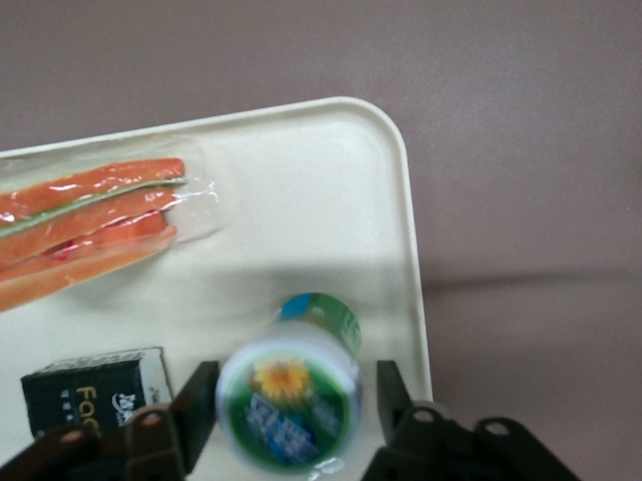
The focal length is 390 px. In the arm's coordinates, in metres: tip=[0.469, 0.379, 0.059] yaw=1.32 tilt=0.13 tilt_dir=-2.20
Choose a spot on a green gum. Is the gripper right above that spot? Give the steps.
Green gum: pixel (289, 411)
Where the gripper would land: (301, 373)
Offset right in the image: about -0.001 m
Offset up in the image: about -0.007 m
Image right, in the arm's axes = (cos(yaw), sin(yaw)) = (cos(1.32), sin(1.32)) = (0.248, 0.969)
Image up, in the arm's axes = (-sin(yaw), cos(yaw)) = (-0.969, 0.248)
Move = offset right * image right + offset up * image up = -0.001 * (0.248, 0.969) + (-0.007) * (-0.969, 0.248) = (0.007, -0.003) m
New position = tip + move = (0.469, 0.379) + (0.007, -0.003) = (0.476, 0.376) m
Length of the move = sqrt(0.007^2 + (-0.003)^2) = 0.008 m
Lined up (within 0.02 m)? 0.008 < 0.02, so yes
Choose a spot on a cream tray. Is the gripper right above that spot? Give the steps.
Cream tray: pixel (302, 191)
Where the gripper would land: (301, 373)
Offset right in the image: about -0.010 m
Offset up in the image: about 0.076 m
Image right, in the arm's axes = (cos(yaw), sin(yaw)) = (cos(1.32), sin(1.32)) = (0.248, 0.969)
Image up, in the arm's axes = (-sin(yaw), cos(yaw)) = (-0.969, 0.248)
Move = offset right * image right + offset up * image up = -0.010 * (0.248, 0.969) + 0.076 * (-0.969, 0.248) = (-0.076, 0.009) m
New position = tip + move = (0.469, 0.379) + (-0.076, 0.009) = (0.393, 0.388) m
Length of the move = sqrt((-0.076)^2 + 0.009^2) = 0.077 m
Lined up (within 0.02 m)? 0.077 >= 0.02, so no
